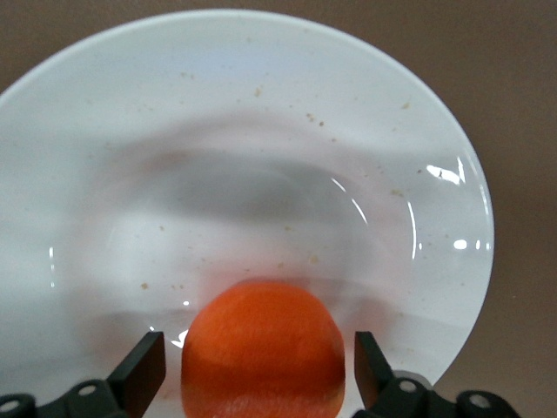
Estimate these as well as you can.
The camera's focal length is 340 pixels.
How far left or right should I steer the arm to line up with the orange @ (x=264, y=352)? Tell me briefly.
Should be 0.004 metres right.

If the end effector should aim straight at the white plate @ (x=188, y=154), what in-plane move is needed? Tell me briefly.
0.029 metres left and 0.088 metres up, then it's aligned.

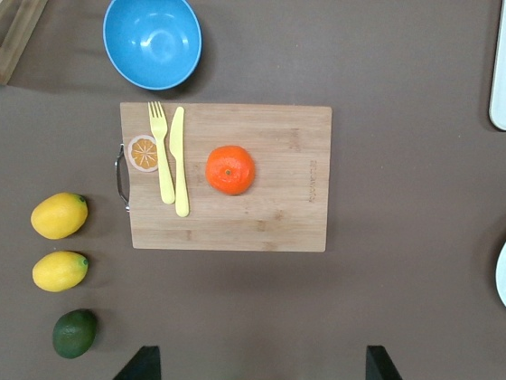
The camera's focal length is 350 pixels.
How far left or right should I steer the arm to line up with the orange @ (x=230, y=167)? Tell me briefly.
Should be 0.071 metres left.

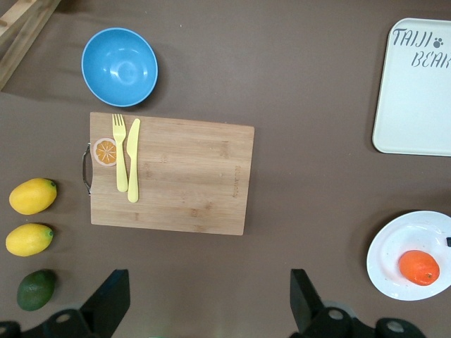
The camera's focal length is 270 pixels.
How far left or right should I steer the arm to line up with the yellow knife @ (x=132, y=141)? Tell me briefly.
Should be 0.183 metres left.

